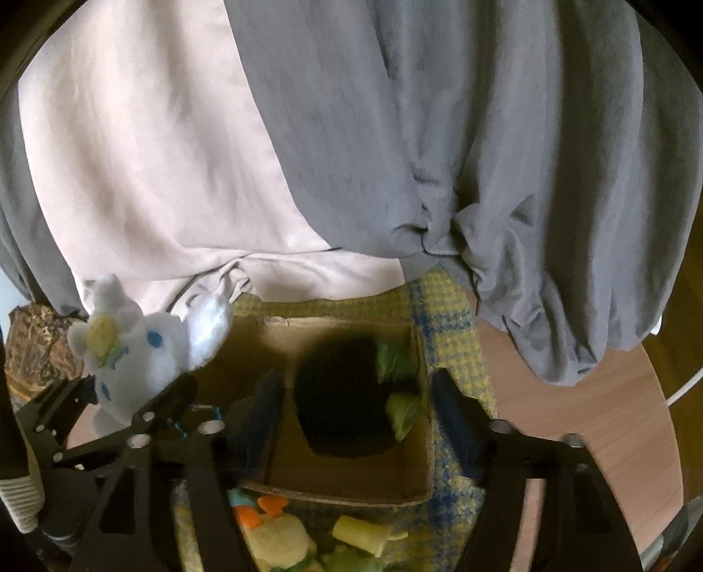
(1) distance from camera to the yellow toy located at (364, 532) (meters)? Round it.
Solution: 0.20 meters from the camera.
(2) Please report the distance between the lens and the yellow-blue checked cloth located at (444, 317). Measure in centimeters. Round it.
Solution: Close to 41 centimeters.
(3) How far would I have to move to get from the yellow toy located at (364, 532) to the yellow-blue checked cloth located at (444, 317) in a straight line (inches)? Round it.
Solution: ~13 inches
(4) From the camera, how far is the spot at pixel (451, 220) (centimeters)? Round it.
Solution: Approximately 37 centimeters.
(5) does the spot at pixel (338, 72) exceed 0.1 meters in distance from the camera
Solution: yes
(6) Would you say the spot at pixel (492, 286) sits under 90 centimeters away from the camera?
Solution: yes
